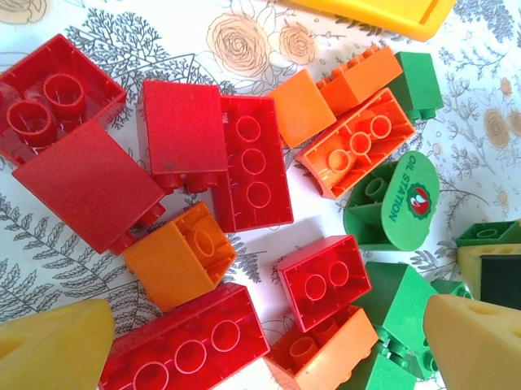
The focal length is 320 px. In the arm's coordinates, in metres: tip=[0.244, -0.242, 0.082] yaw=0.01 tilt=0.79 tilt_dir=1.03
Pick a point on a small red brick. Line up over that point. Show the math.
Small red brick: at (324, 280)
Where the gripper would land: (218, 296)
Offset right in the image ≈ 0.055 m
Offset up in the image ≈ 0.004 m
Image right, in the arm's axes = (cos(yaw), sin(yaw)) = (cos(0.01), sin(0.01)) = (1.000, 0.010)
Image up, in the arm's axes = (-sin(yaw), cos(yaw)) = (-0.010, 1.000)
Move = offset right × image right + offset up × image up = 0.055 × (1.000, 0.010) + 0.004 × (-0.010, 1.000) = (0.055, 0.005) m
Goal = tip + move = (0.244, -0.242) + (0.055, 0.005) = (0.299, -0.237) m
Length of the move = √(0.055² + 0.005²) = 0.055 m
Already lined up (within 0.02 m)? 0.055 ≥ 0.02, so no
